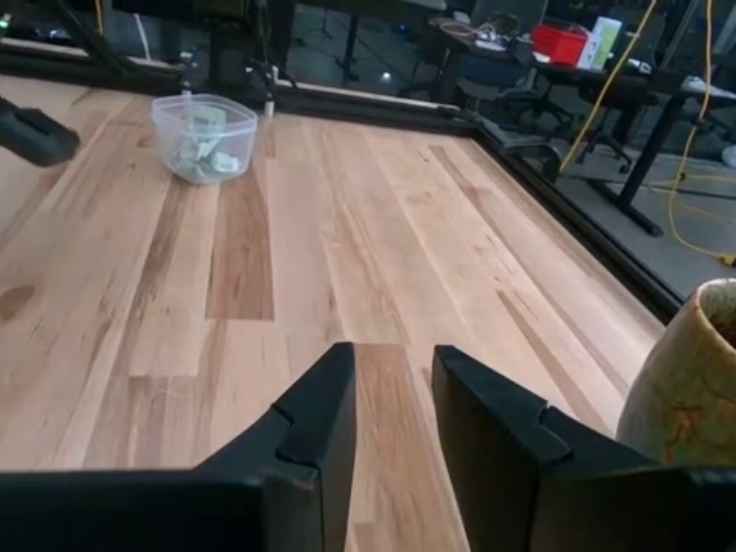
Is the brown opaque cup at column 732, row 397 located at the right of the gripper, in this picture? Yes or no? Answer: yes
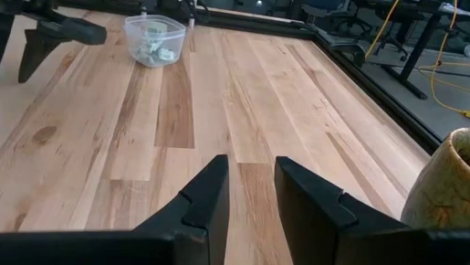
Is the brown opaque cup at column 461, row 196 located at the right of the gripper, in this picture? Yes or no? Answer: yes
